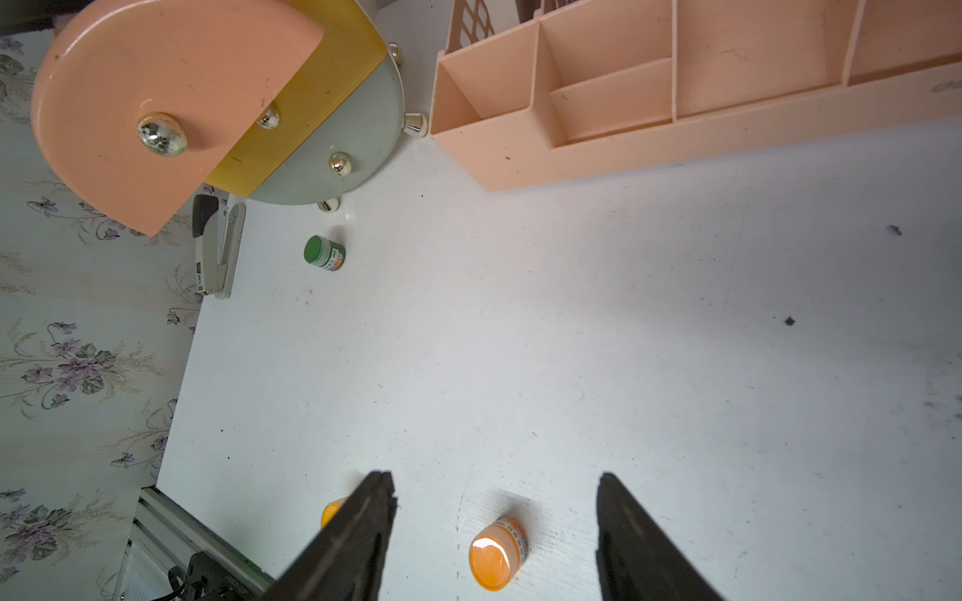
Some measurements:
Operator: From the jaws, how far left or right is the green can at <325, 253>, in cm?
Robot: From here, 18.9 cm left.
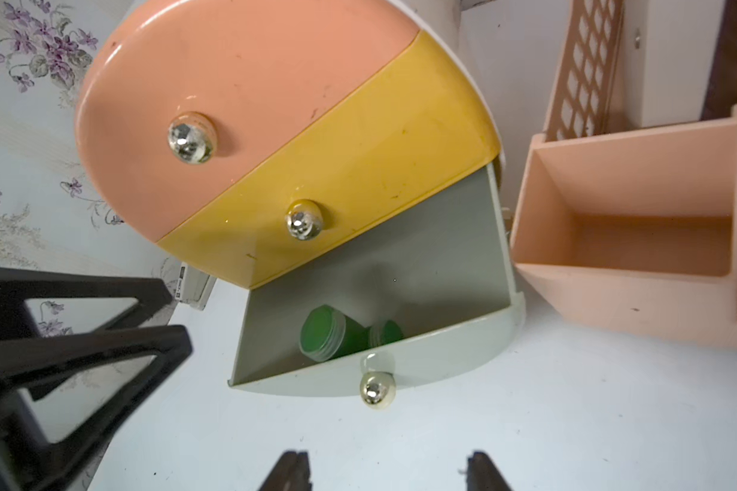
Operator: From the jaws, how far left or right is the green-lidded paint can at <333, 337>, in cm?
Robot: From here, 2.7 cm left.
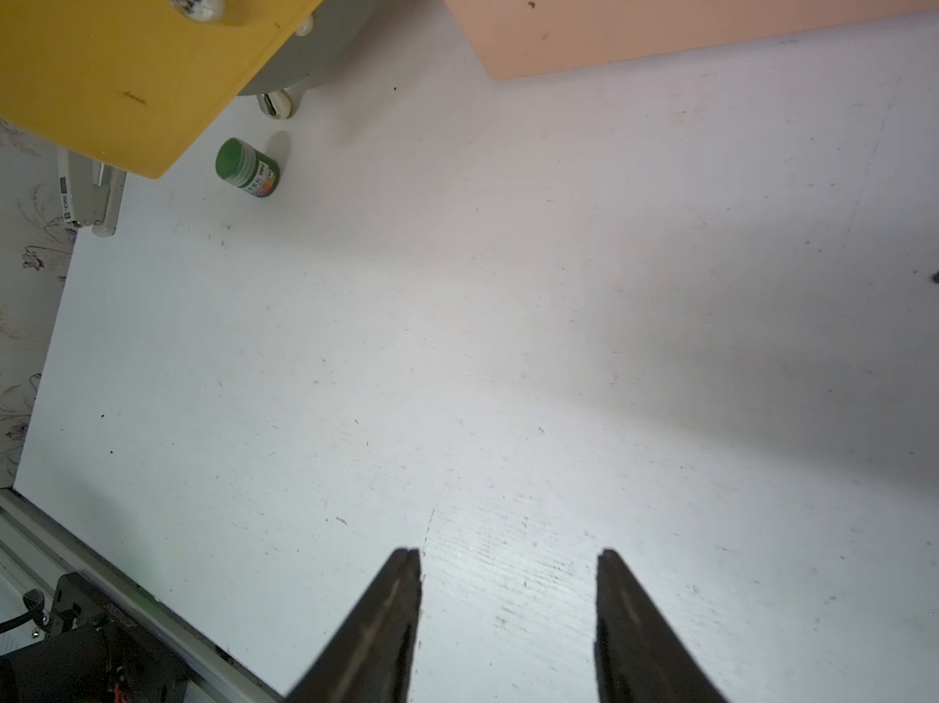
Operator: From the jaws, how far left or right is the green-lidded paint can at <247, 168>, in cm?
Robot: From here, 20.2 cm left.
